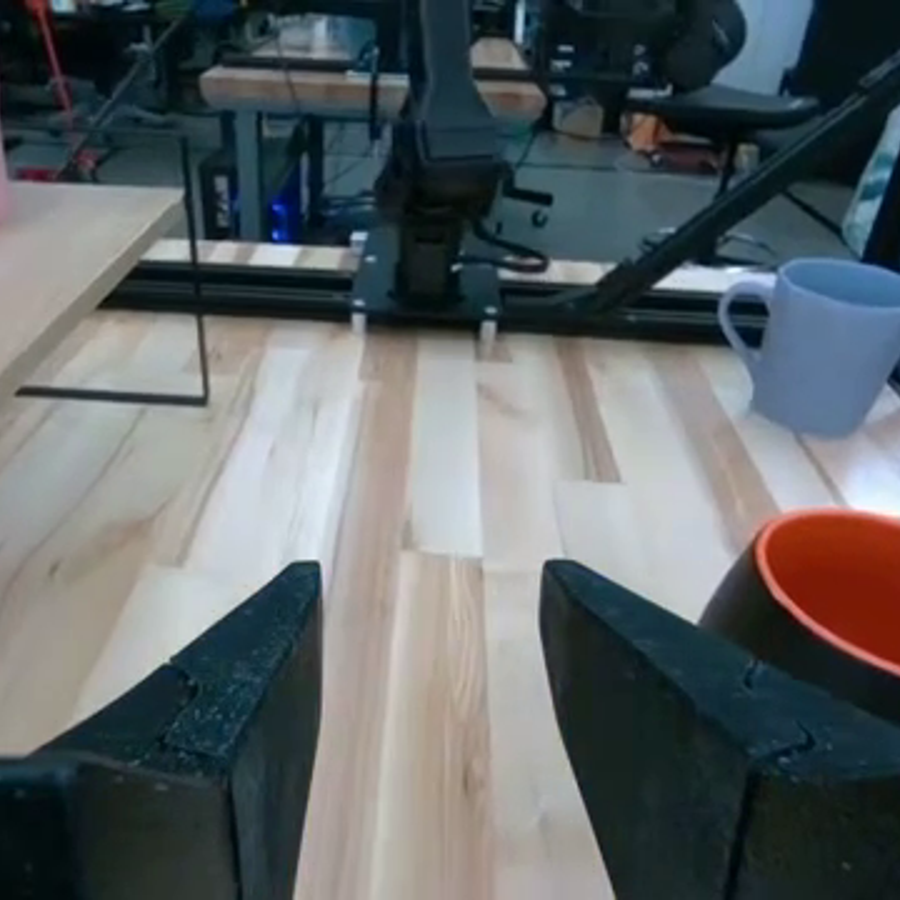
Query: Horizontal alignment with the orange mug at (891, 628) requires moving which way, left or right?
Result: Confirmed: right.
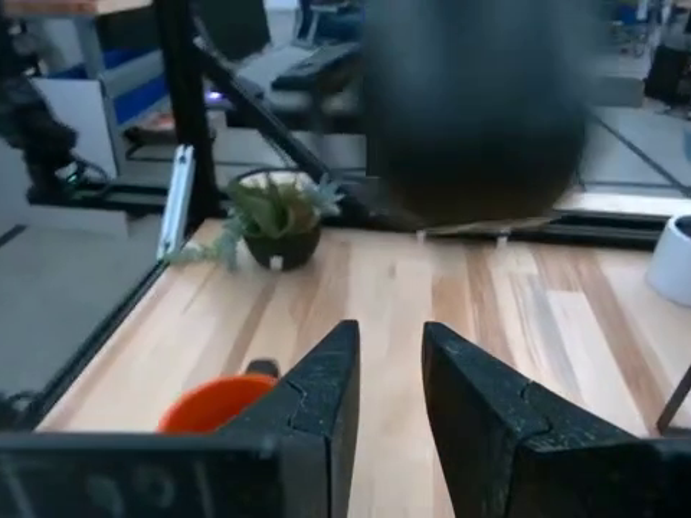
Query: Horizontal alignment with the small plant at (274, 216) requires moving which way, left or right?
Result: Confirmed: left.
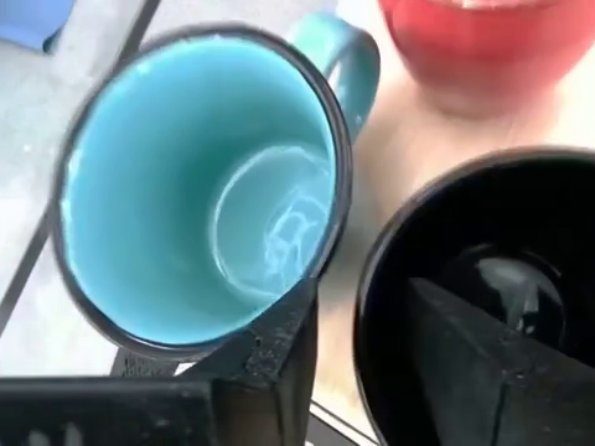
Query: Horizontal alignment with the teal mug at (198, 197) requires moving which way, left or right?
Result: Confirmed: left.
